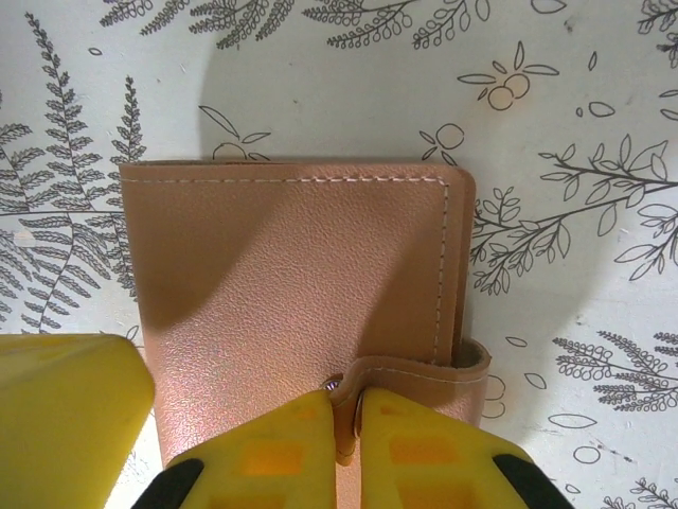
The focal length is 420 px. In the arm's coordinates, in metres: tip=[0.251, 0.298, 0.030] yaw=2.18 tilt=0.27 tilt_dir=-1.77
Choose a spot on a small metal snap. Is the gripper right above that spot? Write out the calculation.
Small metal snap: pixel (333, 383)
Going straight down, the gripper lands at: (359, 369)
Offset right in the image ≈ -0.003 m
Offset up in the image ≈ 0.006 m (measured in the arm's xy plane; from this camera angle, the point appears below the landing spot)
Image right, in the arm's axes = (cos(yaw), sin(yaw)) = (cos(2.18), sin(2.18)) = (-0.572, 0.820)
Image up, in the arm's axes = (-sin(yaw), cos(yaw)) = (-0.820, -0.572)
Move = offset right × image right + offset up × image up = -0.003 × (-0.572, 0.820) + 0.006 × (-0.820, -0.572) = (-0.003, -0.006) m
New position = tip + move = (0.251, 0.298) + (-0.003, -0.006) = (0.248, 0.292) m
Distance to move = √((-0.003)² + (-0.006)²) = 0.007 m
Lined up (within 0.02 m)? 0.007 < 0.02, so yes
